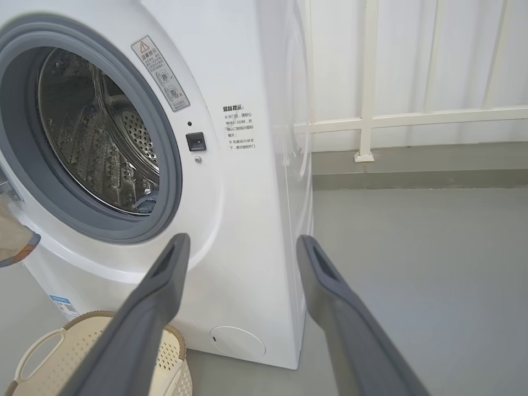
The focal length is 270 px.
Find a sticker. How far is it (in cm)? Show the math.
Pixel: (145, 50)
Edges: (139, 40), (183, 107)
Span in the image = √((183 - 139)² + (107 - 40)²) = 80 px
Actual span ≈ 8.1 cm
Depth = focal length × actual span / span in the image = 270 × 8.1 / 80 = 27.3 cm
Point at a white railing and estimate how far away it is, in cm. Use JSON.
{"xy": [505, 111], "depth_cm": 85.0}
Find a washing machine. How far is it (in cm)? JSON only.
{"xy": [128, 128], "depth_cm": 68.5}
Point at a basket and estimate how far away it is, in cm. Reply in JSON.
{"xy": [45, 381], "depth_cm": 48.3}
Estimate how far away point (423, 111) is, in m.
0.926
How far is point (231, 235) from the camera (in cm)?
35.2
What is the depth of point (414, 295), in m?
0.587
